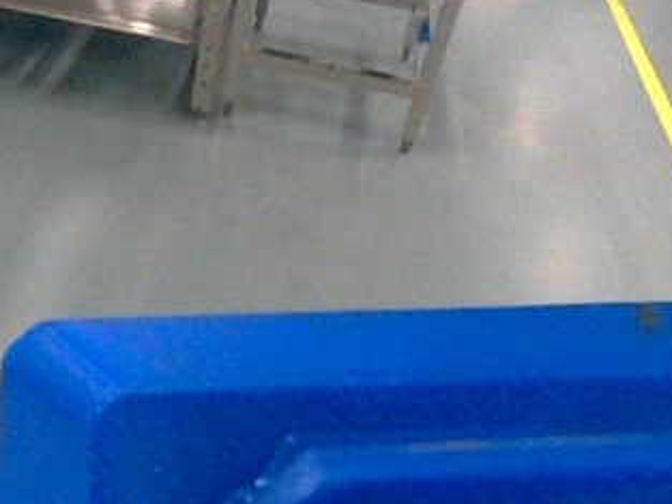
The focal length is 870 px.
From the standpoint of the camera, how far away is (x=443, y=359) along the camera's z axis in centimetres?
7.2

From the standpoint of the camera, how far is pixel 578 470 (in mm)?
55

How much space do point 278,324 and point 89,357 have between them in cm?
1.7

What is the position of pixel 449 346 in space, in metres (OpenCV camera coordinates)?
(0.009, 0.008, 0.073)

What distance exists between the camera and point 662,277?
205.5 centimetres

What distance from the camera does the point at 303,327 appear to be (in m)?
0.075

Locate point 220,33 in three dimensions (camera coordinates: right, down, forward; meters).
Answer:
(-0.277, -0.519, 2.041)

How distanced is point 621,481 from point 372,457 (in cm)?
1.5

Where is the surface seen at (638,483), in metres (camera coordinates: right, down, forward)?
(0.018, 0.014, 0.055)

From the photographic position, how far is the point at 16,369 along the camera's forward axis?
0.230 feet

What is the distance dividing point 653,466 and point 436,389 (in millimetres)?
18

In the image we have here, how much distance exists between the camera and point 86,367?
0.066 meters

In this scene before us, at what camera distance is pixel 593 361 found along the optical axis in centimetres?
7.4

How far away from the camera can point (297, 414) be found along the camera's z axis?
0.066 meters

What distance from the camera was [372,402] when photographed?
67 millimetres
